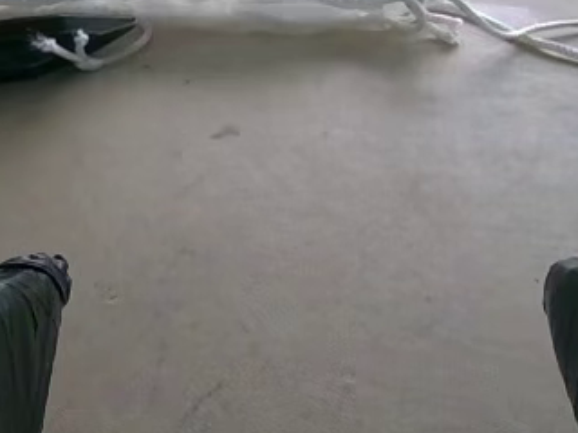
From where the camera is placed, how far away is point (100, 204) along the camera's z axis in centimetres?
19.3

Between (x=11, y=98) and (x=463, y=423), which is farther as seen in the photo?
(x=11, y=98)

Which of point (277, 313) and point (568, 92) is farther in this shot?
point (568, 92)

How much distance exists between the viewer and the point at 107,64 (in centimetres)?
25.0

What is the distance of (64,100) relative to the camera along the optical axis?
23.2cm

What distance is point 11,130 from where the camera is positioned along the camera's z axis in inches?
8.60

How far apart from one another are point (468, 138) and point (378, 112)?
2.9 cm

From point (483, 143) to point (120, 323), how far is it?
0.390ft

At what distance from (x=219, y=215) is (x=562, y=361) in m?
0.107

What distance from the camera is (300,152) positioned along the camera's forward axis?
21.1 cm

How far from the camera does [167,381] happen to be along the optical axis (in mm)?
148

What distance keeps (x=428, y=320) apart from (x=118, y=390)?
70mm

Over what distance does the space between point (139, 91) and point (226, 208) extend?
0.069 meters

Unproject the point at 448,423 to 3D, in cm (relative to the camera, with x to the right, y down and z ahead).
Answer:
(3.1, 4.0, 14.1)

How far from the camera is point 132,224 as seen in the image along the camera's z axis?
186 mm

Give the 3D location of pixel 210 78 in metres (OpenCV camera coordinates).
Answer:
(-0.027, -0.047, 0.243)

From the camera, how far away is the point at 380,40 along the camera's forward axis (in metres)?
0.262

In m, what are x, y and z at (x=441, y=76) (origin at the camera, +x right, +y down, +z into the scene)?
(0.051, -0.047, 0.243)

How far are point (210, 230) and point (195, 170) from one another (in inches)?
1.04

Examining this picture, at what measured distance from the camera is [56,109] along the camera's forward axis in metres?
0.228

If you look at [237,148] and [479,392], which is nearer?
[479,392]
